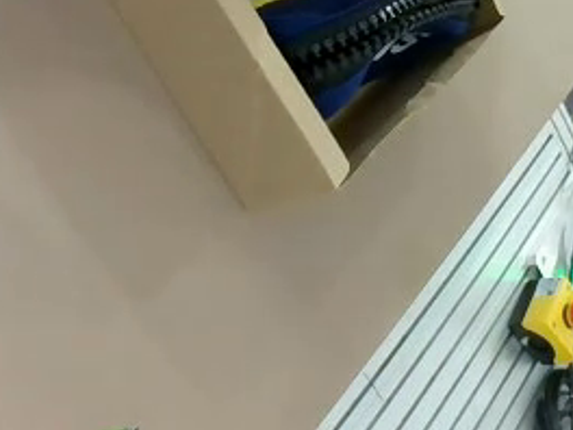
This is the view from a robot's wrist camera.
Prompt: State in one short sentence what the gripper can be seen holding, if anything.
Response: Nothing can be seen being held by the gripper.

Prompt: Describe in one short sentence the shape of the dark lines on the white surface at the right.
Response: The dark lines are long, straight and parallel.

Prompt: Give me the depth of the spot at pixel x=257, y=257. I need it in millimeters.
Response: The spot at pixel x=257, y=257 sits about 499 millimeters away.

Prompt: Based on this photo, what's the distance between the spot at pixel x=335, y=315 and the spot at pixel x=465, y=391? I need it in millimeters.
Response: About 353 millimeters.

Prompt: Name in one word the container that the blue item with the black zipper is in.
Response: Box

